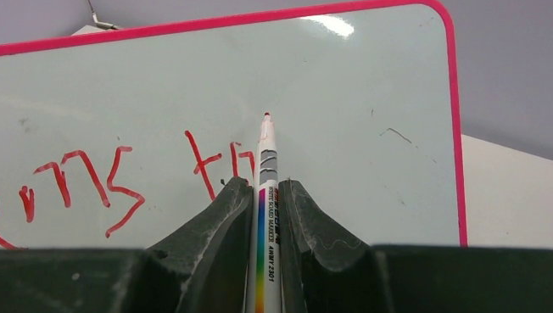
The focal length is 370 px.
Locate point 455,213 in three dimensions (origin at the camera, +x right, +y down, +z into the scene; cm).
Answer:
(11.1, 3.5, 23.1)

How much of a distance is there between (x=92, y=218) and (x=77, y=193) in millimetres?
16

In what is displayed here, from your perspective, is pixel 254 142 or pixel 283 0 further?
pixel 283 0

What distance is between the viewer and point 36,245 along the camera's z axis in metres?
0.208

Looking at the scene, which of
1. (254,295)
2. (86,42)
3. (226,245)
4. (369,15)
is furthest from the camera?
(369,15)

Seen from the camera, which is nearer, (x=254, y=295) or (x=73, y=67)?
(x=254, y=295)

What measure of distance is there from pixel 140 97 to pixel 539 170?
49.0 centimetres

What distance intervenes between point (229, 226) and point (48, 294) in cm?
6.3

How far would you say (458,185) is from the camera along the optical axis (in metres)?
0.228

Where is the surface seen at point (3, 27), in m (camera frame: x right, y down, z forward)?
(-0.415, -0.196, 0.540)

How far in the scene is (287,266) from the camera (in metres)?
0.099

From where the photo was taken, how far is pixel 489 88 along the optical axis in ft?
1.465

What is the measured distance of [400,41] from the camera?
8.47 inches

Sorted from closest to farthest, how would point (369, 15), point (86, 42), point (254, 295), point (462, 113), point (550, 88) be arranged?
point (254, 295)
point (86, 42)
point (369, 15)
point (550, 88)
point (462, 113)

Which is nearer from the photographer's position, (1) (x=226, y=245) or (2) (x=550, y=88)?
(1) (x=226, y=245)

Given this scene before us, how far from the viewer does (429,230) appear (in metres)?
0.232

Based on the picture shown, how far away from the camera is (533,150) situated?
48.4 centimetres

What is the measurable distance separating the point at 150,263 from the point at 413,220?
0.724 ft

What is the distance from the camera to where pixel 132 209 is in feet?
0.706

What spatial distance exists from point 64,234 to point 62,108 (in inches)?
2.84

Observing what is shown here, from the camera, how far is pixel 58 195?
0.675 ft

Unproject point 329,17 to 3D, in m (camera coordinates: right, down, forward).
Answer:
(0.031, -0.081, 0.211)

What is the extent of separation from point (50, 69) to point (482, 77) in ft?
1.471
